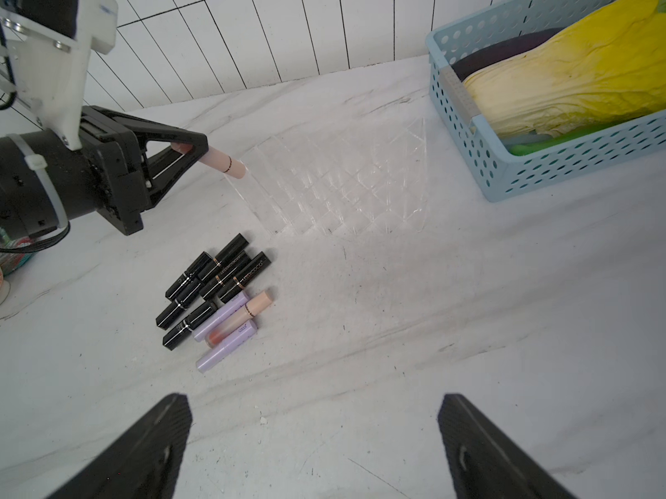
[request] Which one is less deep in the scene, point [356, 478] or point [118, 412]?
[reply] point [356, 478]
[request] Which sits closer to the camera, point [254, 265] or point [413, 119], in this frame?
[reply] point [254, 265]
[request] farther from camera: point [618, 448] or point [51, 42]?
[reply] point [618, 448]
